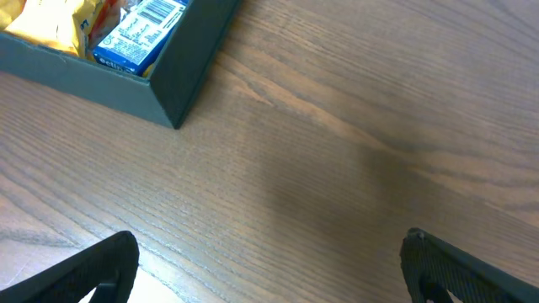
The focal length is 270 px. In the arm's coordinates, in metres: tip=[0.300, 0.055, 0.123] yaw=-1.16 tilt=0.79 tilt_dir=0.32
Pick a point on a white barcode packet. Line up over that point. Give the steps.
White barcode packet: pixel (128, 50)
Going straight down, the gripper lands at: (252, 251)
Gap right in the image ≈ -0.094 m
Gap up in the image ≈ 0.134 m
Image right, in the arm's axes = (cos(yaw), sin(yaw)) = (cos(-1.16), sin(-1.16)) = (0.399, -0.917)
Image up, in the arm's axes = (-sin(yaw), cos(yaw)) = (0.917, 0.399)
Move = gap right × image right + gap up × image up = -0.094 × (0.399, -0.917) + 0.134 × (0.917, 0.399) = (0.085, 0.140) m
New position = tip + move = (0.300, 0.055) + (0.085, 0.140) = (0.385, 0.195) m
Length of the move = √(0.085² + 0.140²) = 0.164 m
Lined up to begin with (within 0.02 m)? 0.164 ≥ 0.02, so no
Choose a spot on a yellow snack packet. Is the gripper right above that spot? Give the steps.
Yellow snack packet: pixel (53, 23)
Going straight down, the gripper lands at: (252, 251)
Gap right in the image ≈ -0.144 m
Gap up in the image ≈ 0.146 m
Image right, in the arm's axes = (cos(yaw), sin(yaw)) = (cos(-1.16), sin(-1.16)) = (0.399, -0.917)
Image up, in the arm's axes = (-sin(yaw), cos(yaw)) = (0.917, 0.399)
Move = gap right × image right + gap up × image up = -0.144 × (0.399, -0.917) + 0.146 × (0.917, 0.399) = (0.076, 0.190) m
New position = tip + move = (0.300, 0.055) + (0.076, 0.190) = (0.376, 0.245) m
Length of the move = √(0.076² + 0.190²) = 0.205 m
Lined up (within 0.02 m)? 0.205 ≥ 0.02, so no
